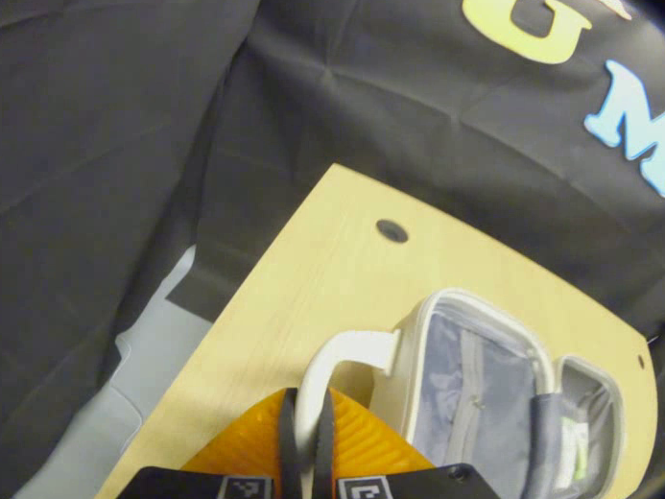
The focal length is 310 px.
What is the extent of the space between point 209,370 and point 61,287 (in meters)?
0.50

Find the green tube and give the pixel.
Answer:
(570, 453)

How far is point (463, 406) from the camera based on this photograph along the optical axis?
21.3 cm

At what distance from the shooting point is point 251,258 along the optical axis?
105.3cm

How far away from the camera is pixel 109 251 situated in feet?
1.90

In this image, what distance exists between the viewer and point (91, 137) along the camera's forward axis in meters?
0.39

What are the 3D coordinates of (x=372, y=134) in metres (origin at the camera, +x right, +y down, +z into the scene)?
(0.109, -0.339, 0.738)

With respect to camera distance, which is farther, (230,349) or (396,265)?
(396,265)

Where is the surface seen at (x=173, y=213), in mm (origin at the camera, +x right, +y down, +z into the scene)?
(-473, -126, 814)

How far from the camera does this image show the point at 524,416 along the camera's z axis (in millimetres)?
217

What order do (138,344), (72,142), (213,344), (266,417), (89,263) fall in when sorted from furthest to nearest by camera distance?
(138,344) → (89,263) → (72,142) → (213,344) → (266,417)

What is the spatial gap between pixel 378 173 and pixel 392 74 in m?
0.31

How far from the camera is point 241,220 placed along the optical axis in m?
0.98

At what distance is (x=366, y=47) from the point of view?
2.008ft

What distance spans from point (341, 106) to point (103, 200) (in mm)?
630

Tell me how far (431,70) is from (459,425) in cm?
79.6

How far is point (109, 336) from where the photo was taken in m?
0.65

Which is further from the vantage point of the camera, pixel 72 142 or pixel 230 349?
pixel 72 142
